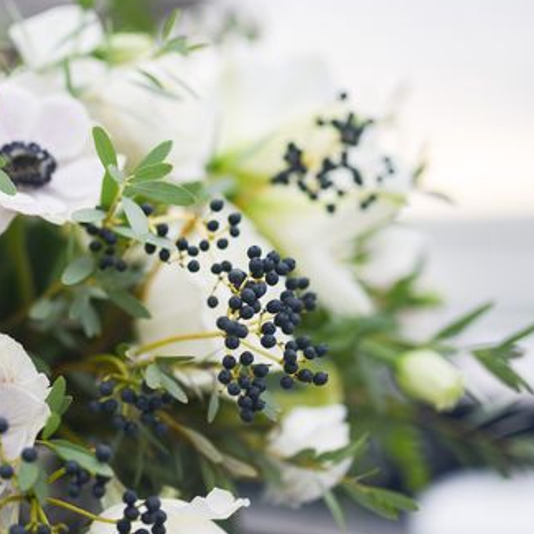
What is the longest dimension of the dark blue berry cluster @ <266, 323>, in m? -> 0.064 m
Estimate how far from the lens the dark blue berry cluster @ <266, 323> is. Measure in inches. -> 21.5 in
